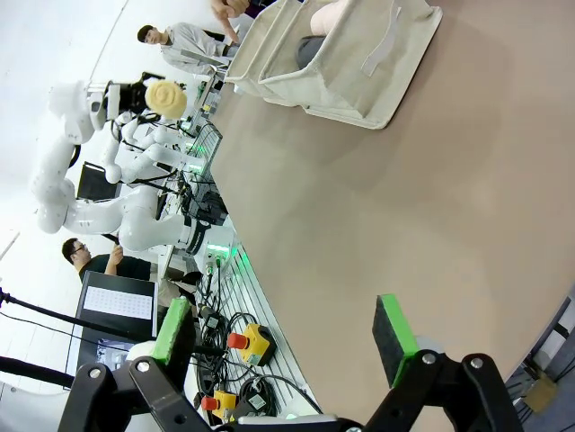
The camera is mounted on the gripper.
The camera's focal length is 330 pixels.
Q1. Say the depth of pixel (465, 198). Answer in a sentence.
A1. The picture puts pixel (465, 198) at a depth of 28.0 cm.

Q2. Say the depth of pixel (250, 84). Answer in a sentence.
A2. The picture puts pixel (250, 84) at a depth of 67.1 cm.

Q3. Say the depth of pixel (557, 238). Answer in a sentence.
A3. The picture puts pixel (557, 238) at a depth of 19.1 cm.

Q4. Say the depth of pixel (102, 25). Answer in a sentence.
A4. The picture puts pixel (102, 25) at a depth of 339.2 cm.

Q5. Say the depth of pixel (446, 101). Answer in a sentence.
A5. The picture puts pixel (446, 101) at a depth of 32.8 cm.

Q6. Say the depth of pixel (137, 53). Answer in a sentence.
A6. The picture puts pixel (137, 53) at a depth of 374.5 cm.

